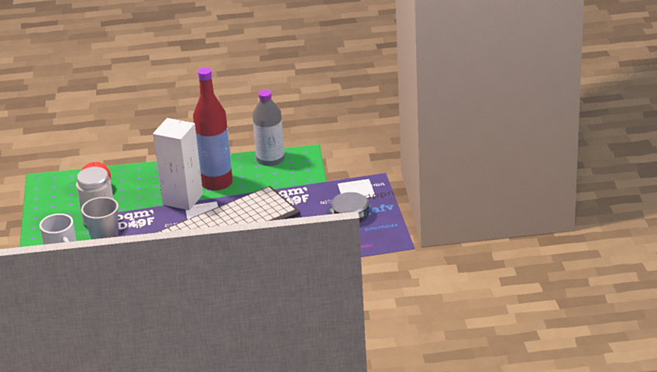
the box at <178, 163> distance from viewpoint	362 cm.
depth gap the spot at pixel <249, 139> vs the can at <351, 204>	183 cm.
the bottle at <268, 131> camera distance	377 cm.
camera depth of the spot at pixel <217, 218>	362 cm.
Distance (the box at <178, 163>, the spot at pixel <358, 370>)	70 cm.
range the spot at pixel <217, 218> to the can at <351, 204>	30 cm.
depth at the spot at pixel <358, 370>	322 cm.
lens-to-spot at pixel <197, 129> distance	367 cm.
